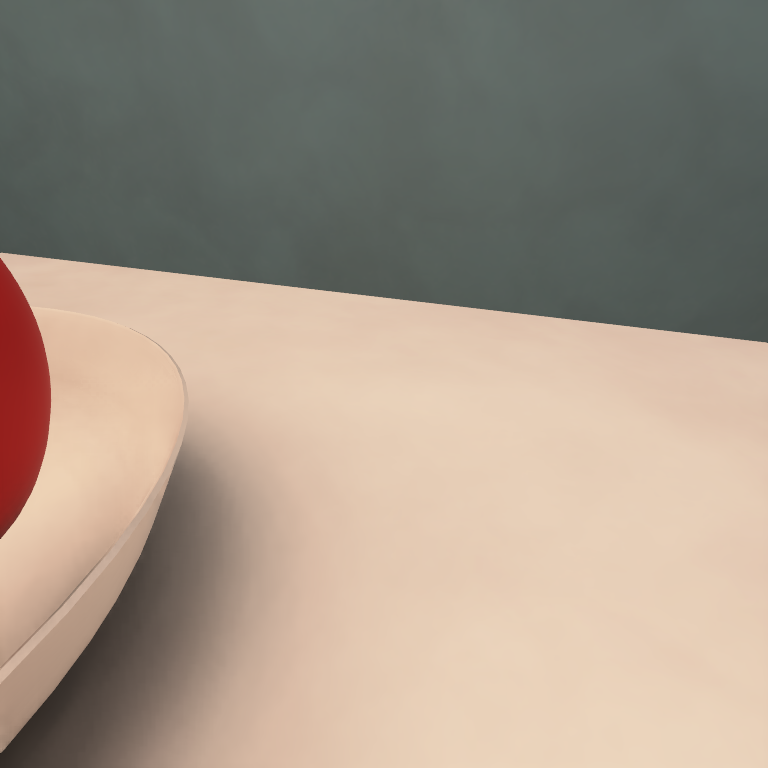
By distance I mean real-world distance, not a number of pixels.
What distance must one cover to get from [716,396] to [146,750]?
0.428 meters

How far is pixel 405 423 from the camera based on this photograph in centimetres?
29.5

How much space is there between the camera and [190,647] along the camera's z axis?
0.518 ft

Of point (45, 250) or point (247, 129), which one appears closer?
point (247, 129)

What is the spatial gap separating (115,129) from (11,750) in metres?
1.791

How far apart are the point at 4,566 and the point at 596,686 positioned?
230 millimetres

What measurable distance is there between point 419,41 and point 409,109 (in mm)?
156

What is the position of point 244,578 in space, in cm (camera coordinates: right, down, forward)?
(-6.0, 8.4, 18.4)

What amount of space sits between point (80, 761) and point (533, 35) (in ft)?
4.849

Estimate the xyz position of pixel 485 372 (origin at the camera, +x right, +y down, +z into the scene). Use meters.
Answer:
(0.088, -0.010, 0.371)

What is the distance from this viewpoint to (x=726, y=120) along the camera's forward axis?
1099mm

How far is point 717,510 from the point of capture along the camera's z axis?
0.237 meters

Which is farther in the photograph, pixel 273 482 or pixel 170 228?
pixel 170 228

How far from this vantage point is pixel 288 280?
1548 mm

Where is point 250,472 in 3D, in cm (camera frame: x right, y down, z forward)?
(-7.6, 5.0, 24.3)

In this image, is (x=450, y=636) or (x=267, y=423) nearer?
(x=450, y=636)

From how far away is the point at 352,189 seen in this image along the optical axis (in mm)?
1360

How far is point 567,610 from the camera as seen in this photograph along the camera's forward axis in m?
0.179

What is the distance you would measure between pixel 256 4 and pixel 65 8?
24.35 inches

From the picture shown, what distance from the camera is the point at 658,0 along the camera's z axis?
3.355 ft

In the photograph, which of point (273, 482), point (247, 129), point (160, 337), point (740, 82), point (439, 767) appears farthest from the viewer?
point (247, 129)

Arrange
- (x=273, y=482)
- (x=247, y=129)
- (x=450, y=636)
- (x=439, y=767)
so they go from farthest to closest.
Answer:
1. (x=247, y=129)
2. (x=273, y=482)
3. (x=450, y=636)
4. (x=439, y=767)

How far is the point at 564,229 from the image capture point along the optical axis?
129.0cm
